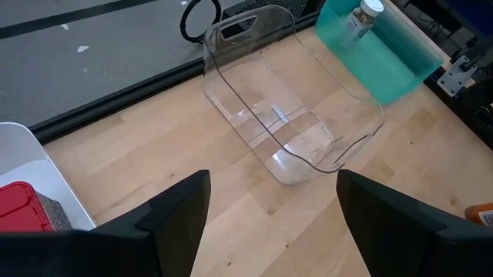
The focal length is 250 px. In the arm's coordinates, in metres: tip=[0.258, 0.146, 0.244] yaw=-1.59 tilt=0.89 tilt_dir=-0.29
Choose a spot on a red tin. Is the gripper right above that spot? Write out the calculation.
Red tin: at (18, 204)
Spot straight below the gripper: (197, 245)
Error right in the picture ≈ -0.166 m
Error up in the picture ≈ 0.020 m
Picture right, in the arm's axes = (cos(yaw), sin(yaw)) = (cos(-1.59), sin(-1.59)) = (-0.019, -1.000)
Picture up, in the arm's axes = (-sin(yaw), cos(yaw)) = (1.000, -0.019)
Move = error right × picture right + error up × picture up = -0.166 × (-0.019, -1.000) + 0.020 × (1.000, -0.019) = (0.023, 0.166) m
Goal = tip + move = (0.258, 0.146) + (0.023, 0.166) = (0.281, 0.312) m
Length of the move = √(0.023² + 0.166²) = 0.168 m
Lined up (within 0.02 m)? 0.168 ≥ 0.02, so no
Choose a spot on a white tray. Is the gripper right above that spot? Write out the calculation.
White tray: at (22, 161)
Spot straight below the gripper: (197, 245)
Error right in the picture ≈ -0.216 m
Error up in the picture ≈ 0.085 m
Picture right, in the arm's axes = (cos(yaw), sin(yaw)) = (cos(-1.59), sin(-1.59)) = (-0.019, -1.000)
Picture up, in the arm's axes = (-sin(yaw), cos(yaw)) = (1.000, -0.019)
Move = error right × picture right + error up × picture up = -0.216 × (-0.019, -1.000) + 0.085 × (1.000, -0.019) = (0.089, 0.214) m
Goal = tip + move = (0.258, 0.146) + (0.089, 0.214) = (0.347, 0.360) m
Length of the move = √(0.089² + 0.214²) = 0.232 m
Lined up (within 0.02 m)? 0.232 ≥ 0.02, so no
